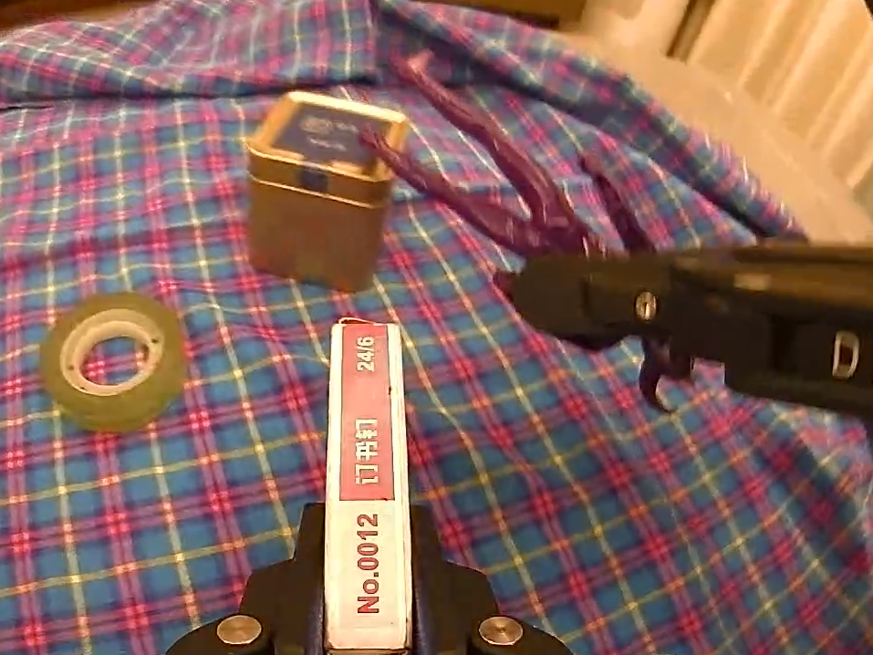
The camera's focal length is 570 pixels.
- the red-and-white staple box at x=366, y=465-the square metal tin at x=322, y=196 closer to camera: red-and-white staple box
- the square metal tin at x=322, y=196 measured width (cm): 4.6
